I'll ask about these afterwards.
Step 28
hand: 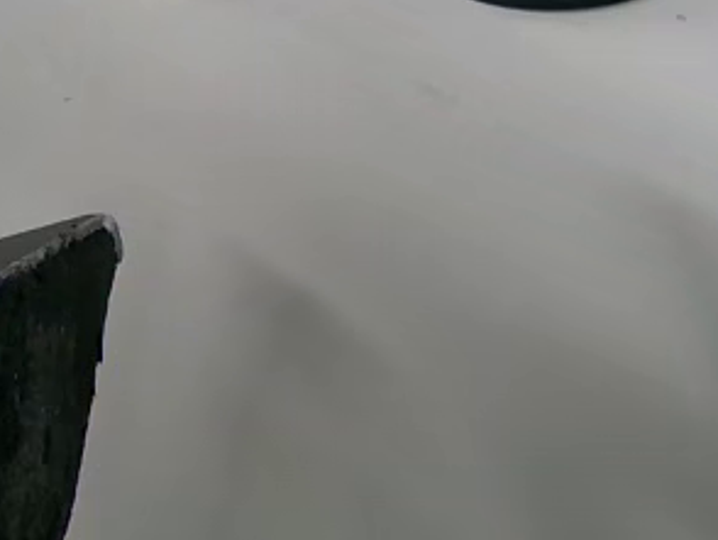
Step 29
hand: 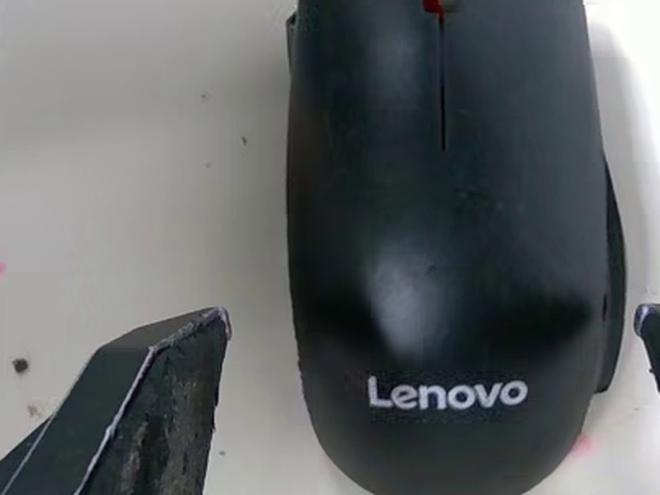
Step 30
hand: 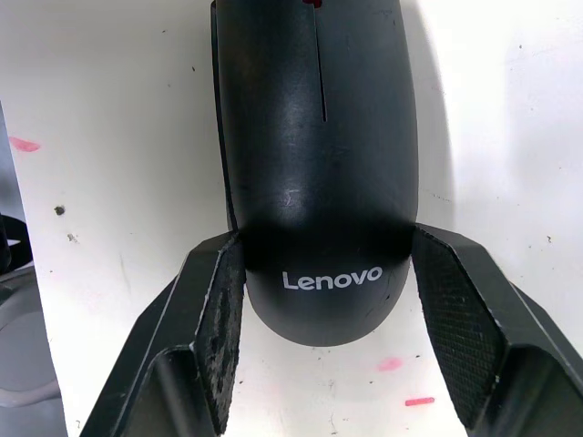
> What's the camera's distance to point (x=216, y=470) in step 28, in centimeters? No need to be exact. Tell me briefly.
12 cm, roughly.
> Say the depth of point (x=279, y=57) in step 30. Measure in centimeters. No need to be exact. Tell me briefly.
Depth: 9 cm.
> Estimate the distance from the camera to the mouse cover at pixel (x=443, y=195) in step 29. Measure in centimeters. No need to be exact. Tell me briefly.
11 cm, roughly.
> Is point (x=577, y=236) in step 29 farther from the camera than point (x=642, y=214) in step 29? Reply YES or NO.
NO.
